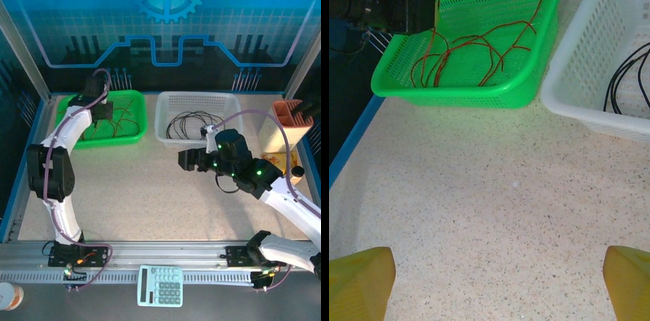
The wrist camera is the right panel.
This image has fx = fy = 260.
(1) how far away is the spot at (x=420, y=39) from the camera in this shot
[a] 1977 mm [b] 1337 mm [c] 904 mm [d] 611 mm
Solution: d
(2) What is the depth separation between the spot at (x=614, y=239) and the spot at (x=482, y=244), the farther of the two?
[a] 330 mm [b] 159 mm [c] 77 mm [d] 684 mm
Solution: c
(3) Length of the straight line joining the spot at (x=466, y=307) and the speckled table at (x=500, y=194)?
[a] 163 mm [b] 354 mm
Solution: a
